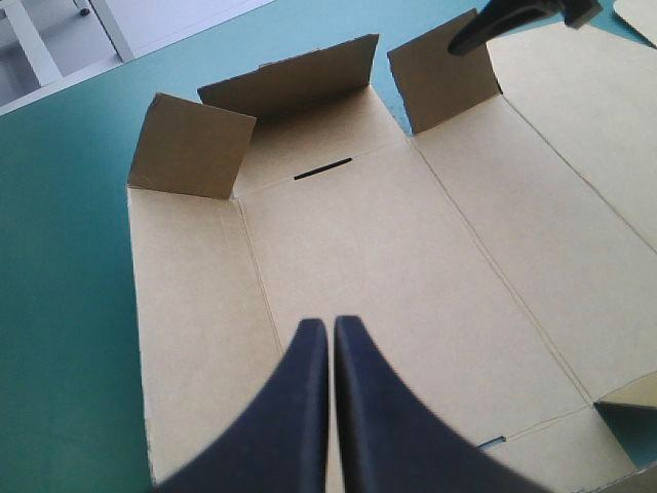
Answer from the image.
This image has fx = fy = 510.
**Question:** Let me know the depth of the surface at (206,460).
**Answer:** Its depth is about 66 mm.

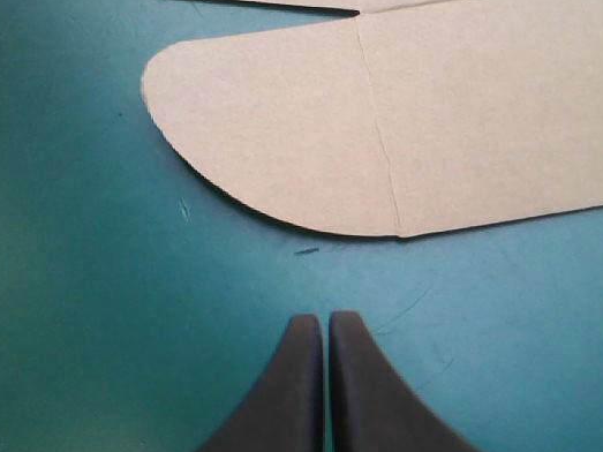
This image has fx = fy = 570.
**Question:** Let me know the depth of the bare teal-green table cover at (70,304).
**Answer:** Its depth is about 223 mm.

